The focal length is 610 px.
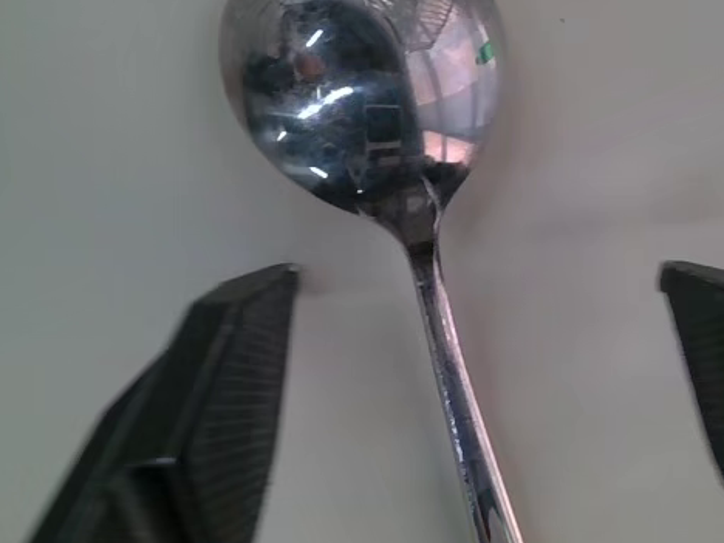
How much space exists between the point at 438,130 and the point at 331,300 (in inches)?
1.34

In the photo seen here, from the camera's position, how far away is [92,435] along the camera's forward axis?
0.208 ft

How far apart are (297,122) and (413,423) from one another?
5.3cm

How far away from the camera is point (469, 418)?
98mm

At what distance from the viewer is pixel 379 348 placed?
0.105 m

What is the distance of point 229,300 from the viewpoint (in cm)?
7.9

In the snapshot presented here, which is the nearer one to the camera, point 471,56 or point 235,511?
point 235,511

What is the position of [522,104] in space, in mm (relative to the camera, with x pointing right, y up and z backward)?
(30, 31, -111)

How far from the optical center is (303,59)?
0.313 feet

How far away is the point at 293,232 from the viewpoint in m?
0.108

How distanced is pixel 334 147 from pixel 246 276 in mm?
25

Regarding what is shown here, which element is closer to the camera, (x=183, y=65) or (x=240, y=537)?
(x=240, y=537)

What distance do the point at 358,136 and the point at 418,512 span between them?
6.3 cm

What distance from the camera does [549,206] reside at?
109 millimetres

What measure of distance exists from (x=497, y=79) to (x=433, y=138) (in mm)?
17

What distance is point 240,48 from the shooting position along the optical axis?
9.7 cm

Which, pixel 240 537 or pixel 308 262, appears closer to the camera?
pixel 240 537

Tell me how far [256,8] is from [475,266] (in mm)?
56

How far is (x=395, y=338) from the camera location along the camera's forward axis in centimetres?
10.5

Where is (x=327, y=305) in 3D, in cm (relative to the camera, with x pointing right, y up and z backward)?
(-0.6, -0.6, -10.6)

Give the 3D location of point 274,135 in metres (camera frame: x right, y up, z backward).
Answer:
(-0.014, 0.022, -0.098)
